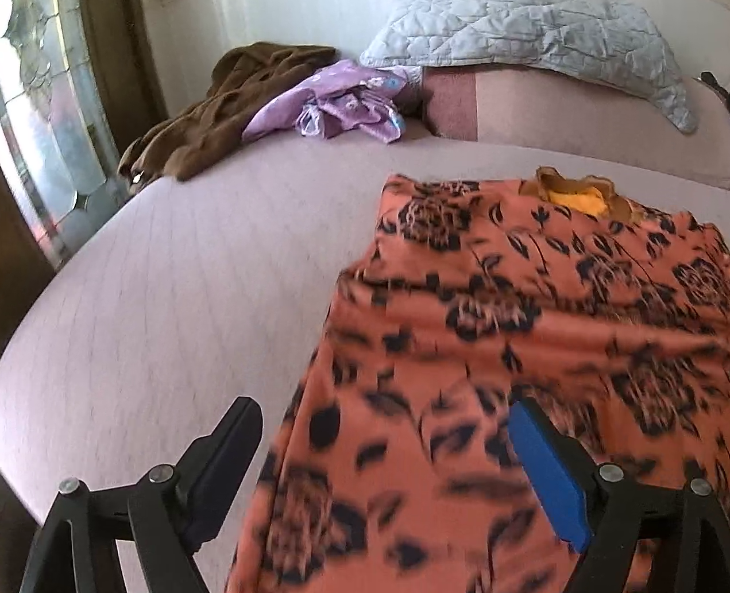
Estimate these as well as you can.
Question: What is the depth separation between the surface at column 331, row 291 and the surface at column 497, row 181, the farther of the two?
A: 6.4 centimeters
B: 10.9 centimeters
Answer: B

Question: Kindly provide the distance between the surface at column 601, row 454 and the surface at column 331, row 291.
A: 44.0 centimeters
B: 11.1 centimeters
C: 22.1 centimeters
D: 5.6 centimeters
Answer: C

Question: Given the surface at column 341, row 158 and the surface at column 455, row 407, return the one closer to the camera.
A: the surface at column 455, row 407
B: the surface at column 341, row 158
Answer: A

Question: Between the surface at column 262, row 371 and the surface at column 455, row 407, what's the distance?
A: 17.7 centimeters
B: 12.6 centimeters
Answer: B

Question: What depth does the camera see the surface at column 601, row 454 at?
A: 46.9 centimeters
B: 14.0 centimeters
C: 25.6 centimeters
Answer: B

Question: i need the depth for the surface at column 475, row 372
A: 10.0 centimeters
B: 19.2 centimeters
C: 5.2 centimeters
D: 36.9 centimeters
Answer: B

Question: Depth reading at the surface at column 262, row 371?
A: 3.5 centimeters
B: 12.1 centimeters
C: 22.4 centimeters
D: 6.5 centimeters
Answer: C

